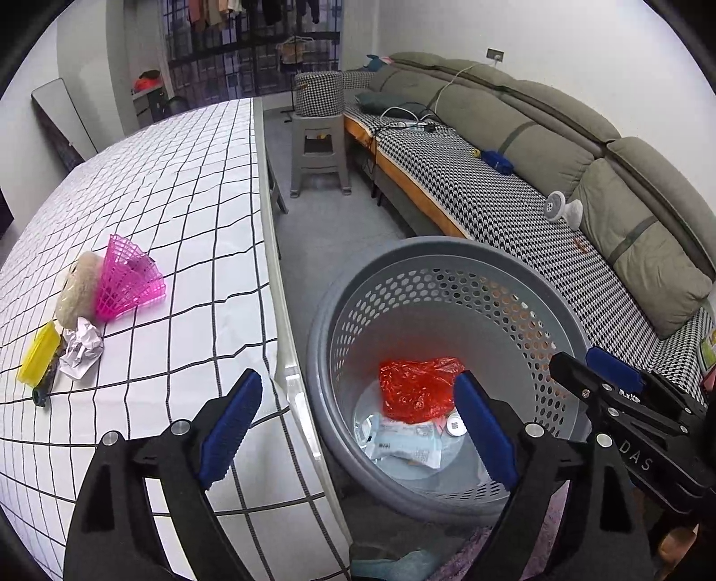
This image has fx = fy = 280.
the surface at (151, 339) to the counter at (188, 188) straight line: 229 millimetres
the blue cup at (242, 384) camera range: No blue cup in view
